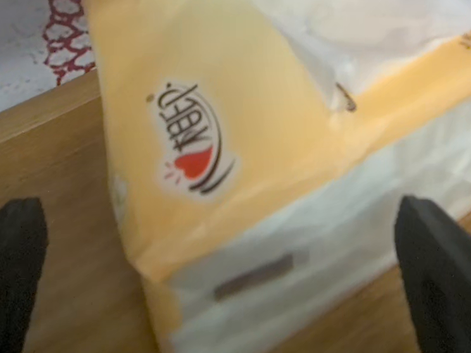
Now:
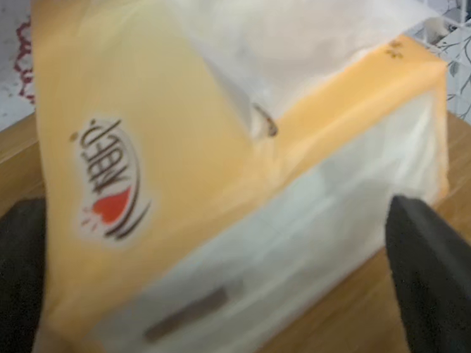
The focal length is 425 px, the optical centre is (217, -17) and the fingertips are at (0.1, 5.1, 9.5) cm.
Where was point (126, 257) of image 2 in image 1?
[211, 210]
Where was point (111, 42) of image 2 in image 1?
[178, 12]
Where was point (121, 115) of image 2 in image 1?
[197, 80]
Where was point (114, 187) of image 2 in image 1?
[195, 146]
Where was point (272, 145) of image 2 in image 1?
[351, 119]
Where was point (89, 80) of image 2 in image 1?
[158, 46]
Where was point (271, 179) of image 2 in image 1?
[349, 152]
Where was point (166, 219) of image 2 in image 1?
[250, 179]
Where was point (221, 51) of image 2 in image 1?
[294, 28]
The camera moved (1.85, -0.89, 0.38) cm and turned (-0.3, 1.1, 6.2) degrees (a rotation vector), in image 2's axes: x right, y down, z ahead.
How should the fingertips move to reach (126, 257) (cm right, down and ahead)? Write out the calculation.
Same point in image 1: (211, 210)
Lens distortion: small
Without the rotation = (211, 210) rotated by (0.3, -1.1, -6.2) degrees = (227, 207)
Disparity in x = 227 - 126 = 101 px
Pixels from centre = 227 - 217 = 10 px
Depth = (focal length × move right - pixels from centre × move ahead) / disparity = (425 × 1.85 - 10 × 0.38) / 101 = (786.25 - 3.8) / 101 = 782.45 / 101 = 7.7 cm
Right of the camera ≈ -1.7 cm
Down from the camera ≈ 4.7 cm
Offset = (right, down, depth) - fingertips = (-1.7, 4.7, 7.7) - (0.1, 5.1, 9.5) = (-1.8, -0.4, -1.8) cm
Is that point where the fingertips would close? maybe
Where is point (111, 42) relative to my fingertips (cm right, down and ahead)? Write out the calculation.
Same point in image 1: (178, 12)
Lens distortion: small
Without the rotation = (178, 12) rotated by (0.3, -1.1, -6.2) degrees = (173, 14)
Disparity in x = 173 - 111 = 62 px
Pixels from centre = 173 - 217 = -44 px
Depth = (focal length × move right - pixels from centre × move ahead) / disparity = (425 × 1.85 - (-44) × 0.38) / 62 = (786.25 - (-16.72)) / 62 = 802.97 / 62 = 13.0 cm
Right of the camera = (x - centre x) × depth / focal length = (111 - 217) × 13.0 / 425 = -3.2 cm
Down from the camera = (y - centre y) × depth / focal length = (42 - (-17)) × 13.0 / 425 = 1.8 cm
Offset = (right, down, depth) - fingertips = (-3.2, 1.8, 13.0) - (0.1, 5.1, 9.5) = (-3.3, -3.3, 3.5) cm
Is that point where the fingertips would close? no
